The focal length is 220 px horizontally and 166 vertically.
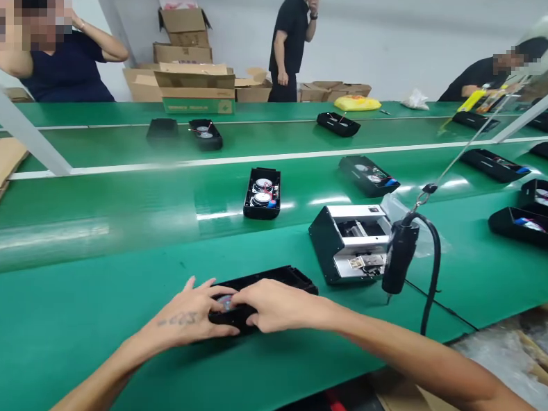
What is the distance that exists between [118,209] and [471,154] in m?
1.422

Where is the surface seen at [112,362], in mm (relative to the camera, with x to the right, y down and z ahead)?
(-186, 240, 238)

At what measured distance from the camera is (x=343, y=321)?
0.269 metres

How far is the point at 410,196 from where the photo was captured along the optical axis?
853 millimetres

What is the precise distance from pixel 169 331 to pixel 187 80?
1.208 metres

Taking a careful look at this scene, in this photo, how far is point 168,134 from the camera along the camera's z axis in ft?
2.769

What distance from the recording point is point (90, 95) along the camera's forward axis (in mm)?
1246

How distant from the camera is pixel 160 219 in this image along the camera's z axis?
1.863 ft

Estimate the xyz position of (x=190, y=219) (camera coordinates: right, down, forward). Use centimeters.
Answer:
(-22.9, 5.0, 58.7)

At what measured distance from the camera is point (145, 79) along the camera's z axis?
102.8 cm

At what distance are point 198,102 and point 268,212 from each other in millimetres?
945

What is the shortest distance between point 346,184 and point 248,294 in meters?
0.736

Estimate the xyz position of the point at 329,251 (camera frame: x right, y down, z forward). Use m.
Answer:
(0.115, 0.128, 0.456)

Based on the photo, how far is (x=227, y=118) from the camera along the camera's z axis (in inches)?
45.35

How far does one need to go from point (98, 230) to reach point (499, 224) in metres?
1.080

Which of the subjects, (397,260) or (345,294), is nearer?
(397,260)

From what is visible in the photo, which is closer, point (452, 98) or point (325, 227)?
point (325, 227)

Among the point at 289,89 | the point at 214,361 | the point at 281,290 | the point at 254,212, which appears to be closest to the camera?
the point at 281,290

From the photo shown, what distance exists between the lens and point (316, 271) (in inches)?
19.98

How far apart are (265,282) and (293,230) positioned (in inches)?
11.25

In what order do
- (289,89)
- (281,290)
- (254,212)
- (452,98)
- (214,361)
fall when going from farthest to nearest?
(452,98) > (289,89) > (254,212) > (214,361) > (281,290)

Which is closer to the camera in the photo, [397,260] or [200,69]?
[397,260]

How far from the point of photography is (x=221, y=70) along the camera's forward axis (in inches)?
44.97
